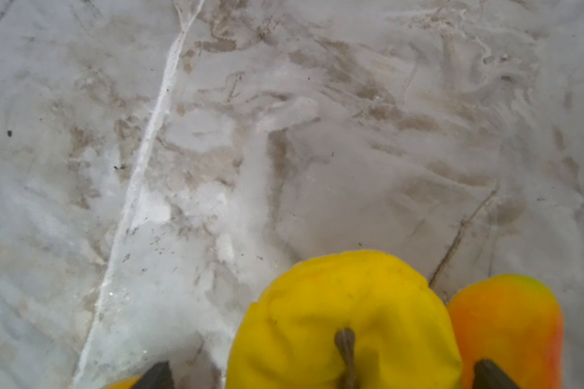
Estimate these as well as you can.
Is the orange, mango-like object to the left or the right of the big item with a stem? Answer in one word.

Right

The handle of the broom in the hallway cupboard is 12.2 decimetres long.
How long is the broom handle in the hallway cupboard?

12.2 decimetres

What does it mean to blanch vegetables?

Boil them briefly, then cool them quickly

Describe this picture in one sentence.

A yellow, fruit-like object with a brown stem sits beside an orange and yellow one at the bottom of a grey, marble-patterned surface.

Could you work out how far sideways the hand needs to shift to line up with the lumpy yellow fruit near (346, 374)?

0.6 centimetres right.

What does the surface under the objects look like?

It is a pale grey, marble-like surface with brownish marks and a white line across it.

